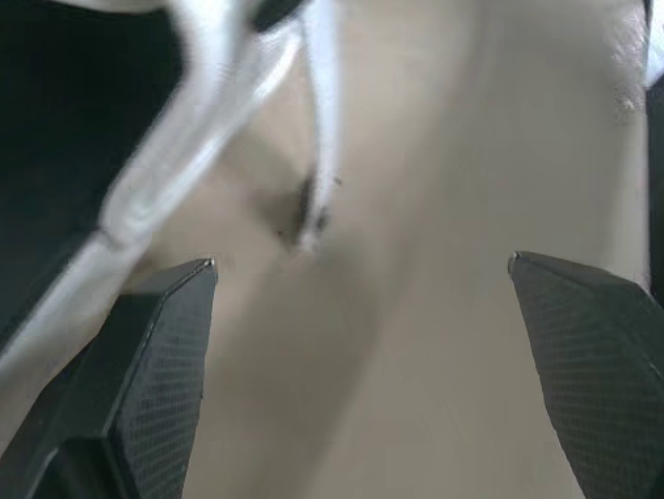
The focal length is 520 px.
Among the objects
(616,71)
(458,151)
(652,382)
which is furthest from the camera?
(616,71)

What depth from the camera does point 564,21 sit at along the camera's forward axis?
284 millimetres

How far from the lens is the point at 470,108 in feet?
0.69

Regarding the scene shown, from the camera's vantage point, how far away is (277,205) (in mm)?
147

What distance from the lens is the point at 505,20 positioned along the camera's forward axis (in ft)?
0.85

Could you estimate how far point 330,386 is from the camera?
0.12 m

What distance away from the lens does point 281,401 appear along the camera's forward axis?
0.12 m

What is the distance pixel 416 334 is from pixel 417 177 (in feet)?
0.19

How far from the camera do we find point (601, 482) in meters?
0.07

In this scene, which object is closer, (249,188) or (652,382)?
(652,382)

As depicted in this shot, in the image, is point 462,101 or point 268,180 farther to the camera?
point 462,101

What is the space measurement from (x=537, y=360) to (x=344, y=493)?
0.167 feet

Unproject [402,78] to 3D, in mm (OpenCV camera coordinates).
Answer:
(27, -67, 202)

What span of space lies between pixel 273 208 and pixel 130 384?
0.09 meters

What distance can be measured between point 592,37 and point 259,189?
238 mm

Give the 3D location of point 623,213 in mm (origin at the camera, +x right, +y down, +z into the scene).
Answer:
(118, -15, 211)

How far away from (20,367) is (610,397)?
9.3cm

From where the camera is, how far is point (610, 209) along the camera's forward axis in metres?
0.21

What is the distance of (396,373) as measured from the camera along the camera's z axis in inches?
5.25

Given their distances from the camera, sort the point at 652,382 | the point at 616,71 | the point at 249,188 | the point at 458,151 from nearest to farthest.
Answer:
the point at 652,382, the point at 249,188, the point at 458,151, the point at 616,71

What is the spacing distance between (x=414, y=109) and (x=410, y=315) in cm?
8.7

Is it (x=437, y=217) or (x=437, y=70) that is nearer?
(x=437, y=217)

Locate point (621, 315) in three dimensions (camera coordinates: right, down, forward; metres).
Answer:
(0.039, 0.009, 0.071)
